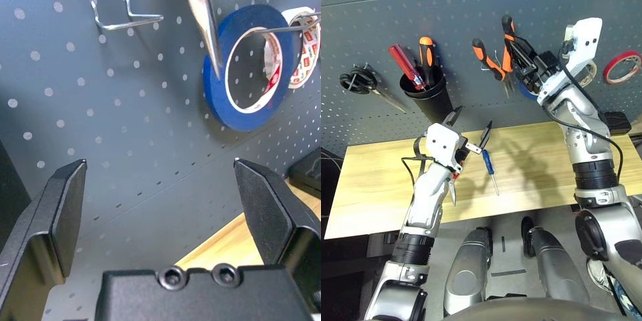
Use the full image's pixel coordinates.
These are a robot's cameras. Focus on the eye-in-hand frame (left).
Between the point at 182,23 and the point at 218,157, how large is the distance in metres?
0.16

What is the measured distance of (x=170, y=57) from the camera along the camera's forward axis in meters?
0.24

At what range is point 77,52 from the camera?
191mm

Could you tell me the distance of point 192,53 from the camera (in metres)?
0.26

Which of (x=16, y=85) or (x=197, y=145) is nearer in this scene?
(x=16, y=85)

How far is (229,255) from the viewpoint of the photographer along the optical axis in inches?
14.16

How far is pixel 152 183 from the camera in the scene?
0.28 m

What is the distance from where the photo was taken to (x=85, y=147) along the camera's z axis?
21.9 cm

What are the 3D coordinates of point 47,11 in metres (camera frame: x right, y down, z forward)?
(-0.075, -0.099, 0.171)

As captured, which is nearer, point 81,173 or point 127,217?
point 81,173

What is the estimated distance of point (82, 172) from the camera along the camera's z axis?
0.12 m

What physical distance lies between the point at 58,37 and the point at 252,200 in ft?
0.54

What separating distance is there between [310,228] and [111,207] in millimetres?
200

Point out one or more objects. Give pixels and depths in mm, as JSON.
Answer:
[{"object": "wide blue tape roll", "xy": [248, 66], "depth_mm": 309}]

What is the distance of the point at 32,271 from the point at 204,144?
25.4 cm

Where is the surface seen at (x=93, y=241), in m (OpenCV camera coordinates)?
(-0.066, 0.080, 0.256)

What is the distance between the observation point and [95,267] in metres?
0.27

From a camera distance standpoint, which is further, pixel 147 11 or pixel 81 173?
pixel 147 11
